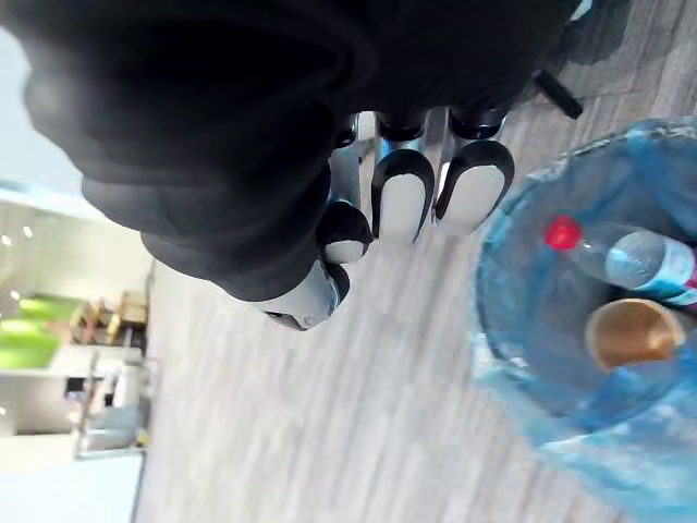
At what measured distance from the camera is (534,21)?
0.061 meters

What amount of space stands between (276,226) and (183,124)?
28mm

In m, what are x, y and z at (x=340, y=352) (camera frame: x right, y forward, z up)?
(-0.001, 0.934, -0.223)

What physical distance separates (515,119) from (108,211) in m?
0.686

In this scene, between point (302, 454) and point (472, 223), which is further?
point (302, 454)

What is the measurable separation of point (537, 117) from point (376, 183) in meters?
0.599

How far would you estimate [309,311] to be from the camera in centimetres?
12.8

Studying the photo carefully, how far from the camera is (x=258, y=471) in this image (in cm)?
122.1

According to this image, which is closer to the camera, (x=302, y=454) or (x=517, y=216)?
(x=517, y=216)

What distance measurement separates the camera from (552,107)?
53.4 cm

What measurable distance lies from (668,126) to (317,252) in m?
0.316

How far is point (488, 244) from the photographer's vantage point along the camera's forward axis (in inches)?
12.56

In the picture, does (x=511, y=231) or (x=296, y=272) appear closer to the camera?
(x=296, y=272)

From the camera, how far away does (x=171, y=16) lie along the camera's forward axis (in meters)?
0.043

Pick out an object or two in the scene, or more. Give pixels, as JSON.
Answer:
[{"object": "cup", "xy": [628, 330]}, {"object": "bottle", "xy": [637, 258]}]

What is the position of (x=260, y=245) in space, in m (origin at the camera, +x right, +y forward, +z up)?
(-0.019, 0.076, 0.007)

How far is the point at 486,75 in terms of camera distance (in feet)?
0.234

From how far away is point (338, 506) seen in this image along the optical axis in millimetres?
856
